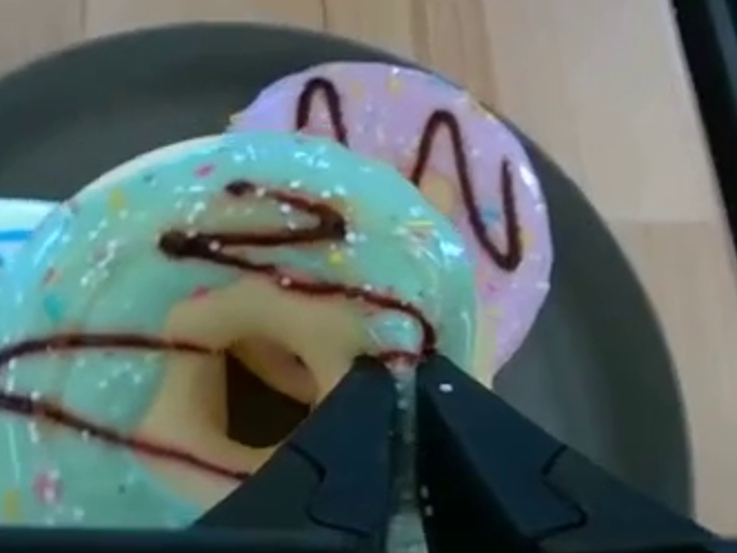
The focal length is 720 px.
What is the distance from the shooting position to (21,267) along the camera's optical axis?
10.2 cm

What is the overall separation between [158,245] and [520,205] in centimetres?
9.1

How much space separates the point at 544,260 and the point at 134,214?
3.77 inches

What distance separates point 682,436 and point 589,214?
5.8cm

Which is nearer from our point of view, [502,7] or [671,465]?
[671,465]

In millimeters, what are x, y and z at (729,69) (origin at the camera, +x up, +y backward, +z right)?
(66, -234, 114)

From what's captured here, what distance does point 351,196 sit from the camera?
10.7cm

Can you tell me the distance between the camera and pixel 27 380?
0.10 metres

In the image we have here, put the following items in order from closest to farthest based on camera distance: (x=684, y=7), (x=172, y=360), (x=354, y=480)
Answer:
(x=354, y=480) < (x=172, y=360) < (x=684, y=7)

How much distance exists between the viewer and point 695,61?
0.802 ft

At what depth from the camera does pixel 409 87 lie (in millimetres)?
168

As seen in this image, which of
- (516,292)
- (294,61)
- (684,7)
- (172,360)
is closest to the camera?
(172,360)

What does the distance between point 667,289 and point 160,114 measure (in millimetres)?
146

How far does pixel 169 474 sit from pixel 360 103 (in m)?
0.10

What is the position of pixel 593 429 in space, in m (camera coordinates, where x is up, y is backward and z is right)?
(-0.037, -0.179, 0.054)

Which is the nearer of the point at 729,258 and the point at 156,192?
the point at 156,192

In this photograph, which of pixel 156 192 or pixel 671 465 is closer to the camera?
pixel 156 192

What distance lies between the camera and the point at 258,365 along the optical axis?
10.6cm

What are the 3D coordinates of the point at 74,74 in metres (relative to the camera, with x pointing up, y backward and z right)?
(0.049, -0.168, -0.071)

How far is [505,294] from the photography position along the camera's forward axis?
0.16m

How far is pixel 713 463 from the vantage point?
192 mm

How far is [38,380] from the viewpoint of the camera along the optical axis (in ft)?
0.32

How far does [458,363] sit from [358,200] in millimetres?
28
